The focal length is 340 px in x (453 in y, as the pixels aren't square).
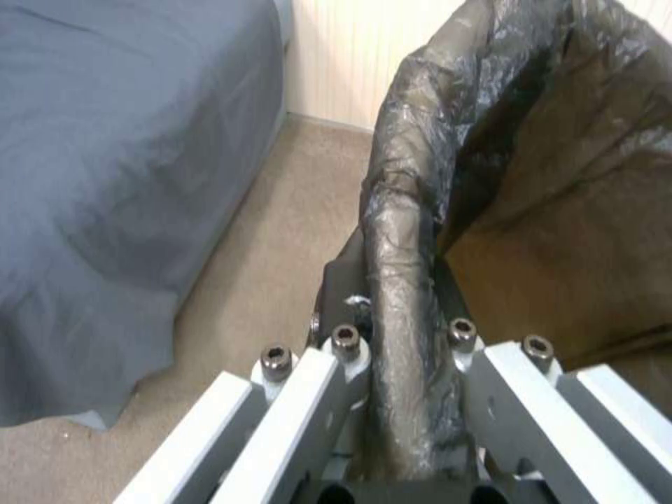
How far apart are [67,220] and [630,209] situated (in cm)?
46.2

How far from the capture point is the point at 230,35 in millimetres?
608

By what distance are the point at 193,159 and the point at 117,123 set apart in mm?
105

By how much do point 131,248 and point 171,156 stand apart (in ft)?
0.36

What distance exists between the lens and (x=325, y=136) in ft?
3.26

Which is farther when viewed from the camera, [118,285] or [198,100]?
[198,100]

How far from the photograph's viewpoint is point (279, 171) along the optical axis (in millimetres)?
890

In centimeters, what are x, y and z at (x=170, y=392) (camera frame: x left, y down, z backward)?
(27.0, 16.3, -55.1)

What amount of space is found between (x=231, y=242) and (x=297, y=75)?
44.5 cm

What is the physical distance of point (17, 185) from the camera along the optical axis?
0.34 meters

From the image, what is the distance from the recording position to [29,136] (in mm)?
388

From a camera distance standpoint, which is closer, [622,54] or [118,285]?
[622,54]

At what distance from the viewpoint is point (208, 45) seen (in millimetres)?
567

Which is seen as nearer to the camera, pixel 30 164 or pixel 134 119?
pixel 30 164

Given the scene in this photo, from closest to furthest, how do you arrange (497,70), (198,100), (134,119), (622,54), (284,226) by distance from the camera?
(497,70) < (622,54) < (134,119) < (198,100) < (284,226)

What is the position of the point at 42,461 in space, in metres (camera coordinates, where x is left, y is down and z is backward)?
(0.420, 0.217, -0.484)

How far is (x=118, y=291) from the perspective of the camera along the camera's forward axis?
0.38m

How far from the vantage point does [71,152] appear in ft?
1.24

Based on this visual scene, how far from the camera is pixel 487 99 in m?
0.13

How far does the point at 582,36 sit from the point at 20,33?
747 mm

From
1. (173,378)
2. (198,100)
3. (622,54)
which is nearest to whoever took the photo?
(622,54)

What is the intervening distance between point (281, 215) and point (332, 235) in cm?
12.8

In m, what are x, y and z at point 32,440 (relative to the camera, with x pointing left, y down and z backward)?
(0.448, 0.201, -0.499)
